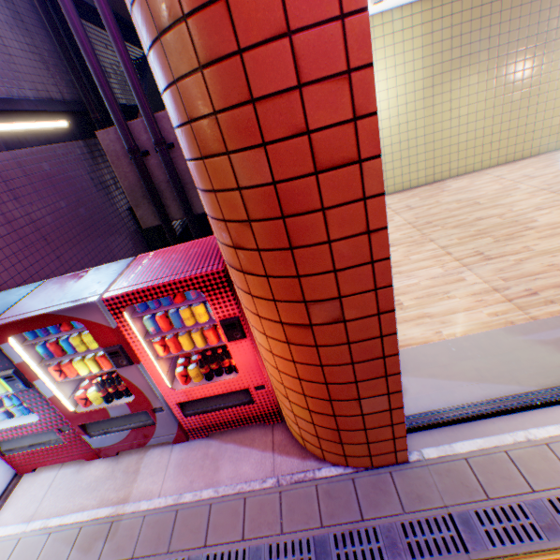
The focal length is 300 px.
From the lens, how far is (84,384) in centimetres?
337

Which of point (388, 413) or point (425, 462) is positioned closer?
point (388, 413)

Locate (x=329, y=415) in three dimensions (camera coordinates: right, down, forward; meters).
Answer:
(0.41, 1.13, 2.54)

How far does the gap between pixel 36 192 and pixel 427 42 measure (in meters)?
9.28

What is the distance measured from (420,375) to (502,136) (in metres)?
8.53

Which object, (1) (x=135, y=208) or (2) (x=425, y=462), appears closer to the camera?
(2) (x=425, y=462)

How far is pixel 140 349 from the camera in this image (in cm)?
286

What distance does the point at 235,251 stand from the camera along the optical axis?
203 cm

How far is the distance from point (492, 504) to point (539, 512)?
302 mm

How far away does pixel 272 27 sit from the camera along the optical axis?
1230mm

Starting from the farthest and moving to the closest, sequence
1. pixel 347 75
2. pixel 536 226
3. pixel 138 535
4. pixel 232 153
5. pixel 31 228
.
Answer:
pixel 536 226, pixel 31 228, pixel 138 535, pixel 232 153, pixel 347 75

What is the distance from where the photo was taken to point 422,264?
552 cm

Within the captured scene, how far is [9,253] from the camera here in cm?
443

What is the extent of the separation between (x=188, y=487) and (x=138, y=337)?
66.2 inches

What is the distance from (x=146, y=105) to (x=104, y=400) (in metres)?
4.85

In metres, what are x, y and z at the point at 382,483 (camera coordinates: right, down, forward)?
(0.92, 1.82, 2.73)

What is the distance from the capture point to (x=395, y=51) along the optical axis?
7.38 metres

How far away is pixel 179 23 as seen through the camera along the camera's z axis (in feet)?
4.36

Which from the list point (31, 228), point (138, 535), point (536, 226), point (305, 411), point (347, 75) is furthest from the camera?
point (536, 226)

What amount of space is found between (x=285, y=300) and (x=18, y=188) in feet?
17.7

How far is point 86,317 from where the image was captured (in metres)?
2.64

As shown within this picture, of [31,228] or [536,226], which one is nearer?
[31,228]

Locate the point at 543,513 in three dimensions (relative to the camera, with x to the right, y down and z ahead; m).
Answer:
(1.97, 1.75, 2.31)
